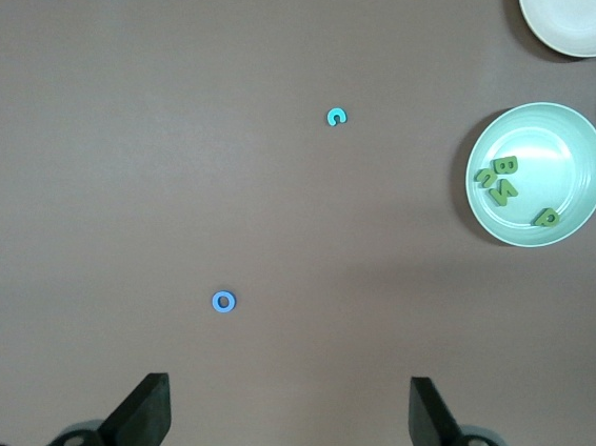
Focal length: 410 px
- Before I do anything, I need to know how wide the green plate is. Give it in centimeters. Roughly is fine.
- 20 cm
